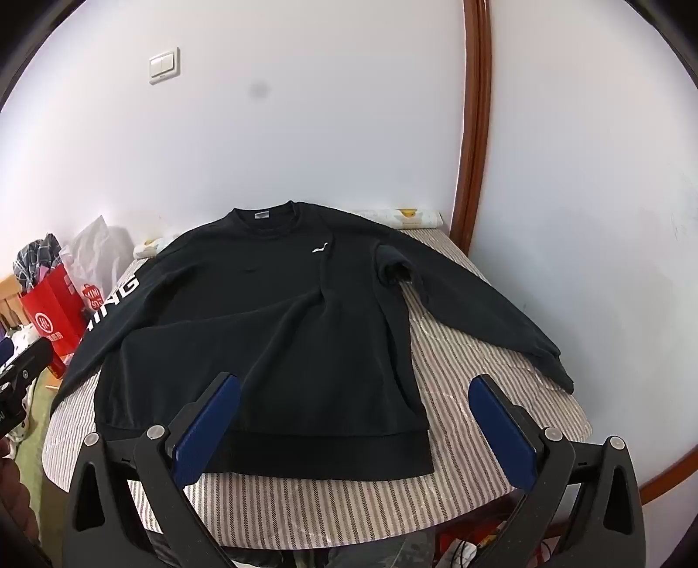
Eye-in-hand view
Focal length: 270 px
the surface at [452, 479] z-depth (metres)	0.222
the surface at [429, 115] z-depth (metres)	0.572
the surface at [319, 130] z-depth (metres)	0.561
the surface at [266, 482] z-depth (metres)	0.221
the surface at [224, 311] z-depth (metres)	0.420
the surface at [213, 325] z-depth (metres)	0.379
